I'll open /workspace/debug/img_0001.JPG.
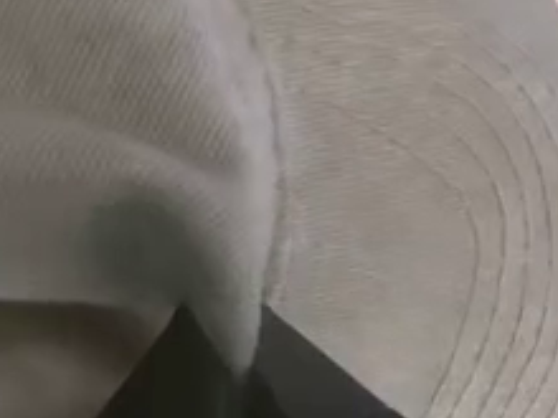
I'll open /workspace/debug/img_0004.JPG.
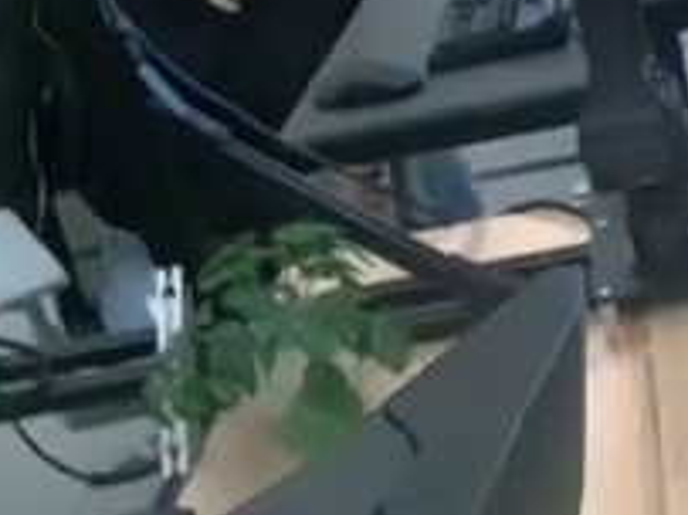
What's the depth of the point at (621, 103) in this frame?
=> 29.7 inches, roughly.
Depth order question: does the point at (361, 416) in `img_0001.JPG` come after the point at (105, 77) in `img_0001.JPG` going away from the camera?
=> No.
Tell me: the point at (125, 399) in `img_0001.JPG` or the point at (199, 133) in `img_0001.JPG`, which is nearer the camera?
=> Should be the point at (125, 399) in `img_0001.JPG`.
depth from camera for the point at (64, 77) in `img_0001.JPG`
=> Maybe 4.1 inches.
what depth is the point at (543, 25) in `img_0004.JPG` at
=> Somewhere near 46.3 inches.
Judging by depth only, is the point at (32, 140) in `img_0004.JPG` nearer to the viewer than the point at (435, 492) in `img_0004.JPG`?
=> No.
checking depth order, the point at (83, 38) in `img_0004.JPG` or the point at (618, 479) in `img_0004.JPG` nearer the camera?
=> The point at (618, 479) in `img_0004.JPG` is closer.
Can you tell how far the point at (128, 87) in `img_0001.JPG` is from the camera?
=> Approximately 4.1 inches.
